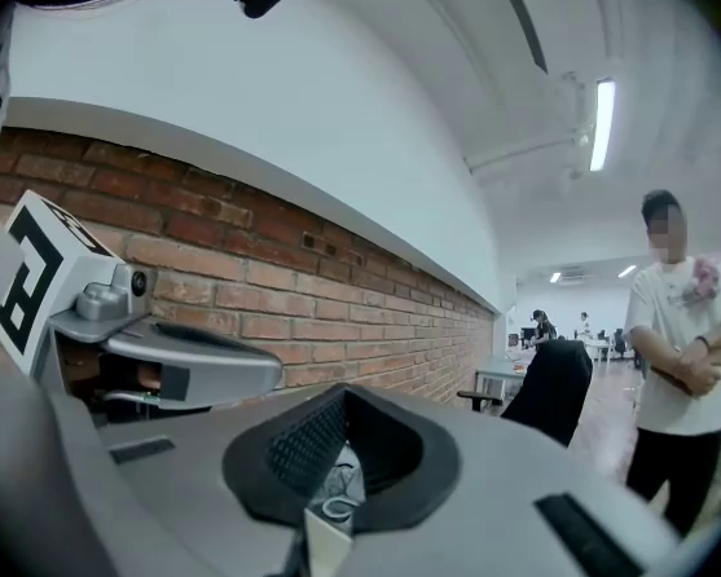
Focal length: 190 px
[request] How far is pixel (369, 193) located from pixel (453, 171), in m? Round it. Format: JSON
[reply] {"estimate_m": 1.09}
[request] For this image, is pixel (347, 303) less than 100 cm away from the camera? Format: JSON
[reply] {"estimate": true}
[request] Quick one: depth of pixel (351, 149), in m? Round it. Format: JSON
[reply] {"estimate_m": 0.44}
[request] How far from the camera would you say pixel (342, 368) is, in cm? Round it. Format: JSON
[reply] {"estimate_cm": 53}
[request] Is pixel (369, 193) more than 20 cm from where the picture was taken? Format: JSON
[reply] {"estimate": true}
